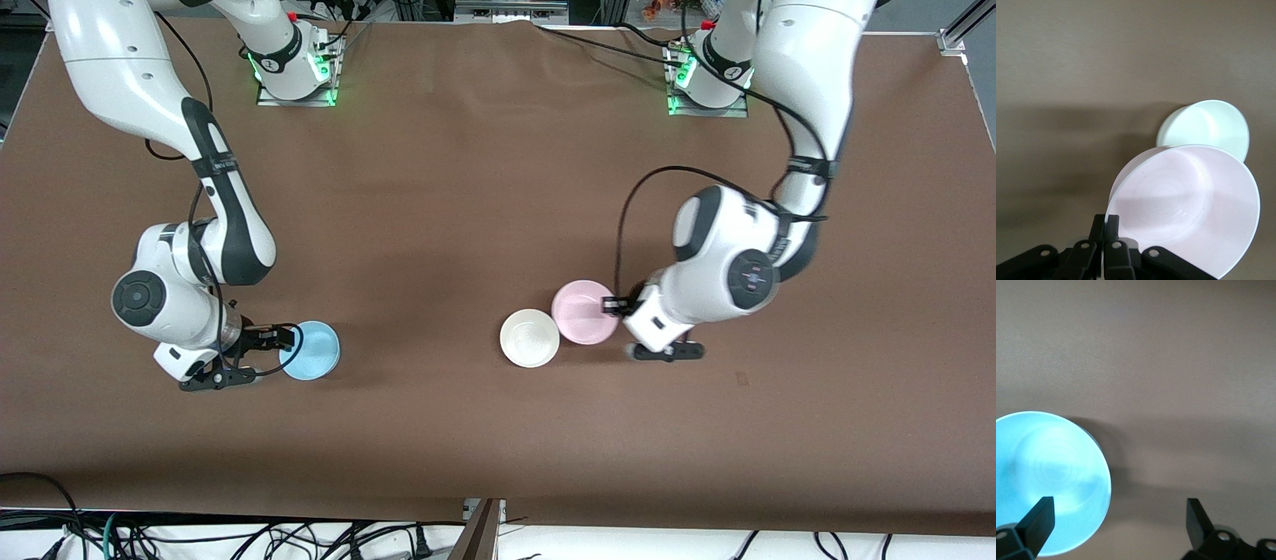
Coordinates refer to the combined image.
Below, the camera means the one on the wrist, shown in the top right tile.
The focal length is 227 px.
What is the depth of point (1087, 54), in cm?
25.6
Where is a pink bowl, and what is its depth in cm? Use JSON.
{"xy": [1188, 210], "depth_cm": 20.9}
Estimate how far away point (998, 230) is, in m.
0.29
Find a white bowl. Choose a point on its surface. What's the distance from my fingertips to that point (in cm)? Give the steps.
Where the fingertips would meet: at (1106, 227), depth ≈ 16.4 cm
White bowl: at (1206, 128), depth ≈ 31.1 cm
Ahead = object depth − fingertip depth = 31.1 − 16.4 = 14.7 cm
Right of the fingertips ≈ 12.9 cm
Down from the fingertips ≈ -8.1 cm
Straight-line distance = √(ahead² + right² + down²) = √(14.7² + 12.9² + (-8.1)²) = 21.2 cm
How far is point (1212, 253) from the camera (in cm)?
18.8
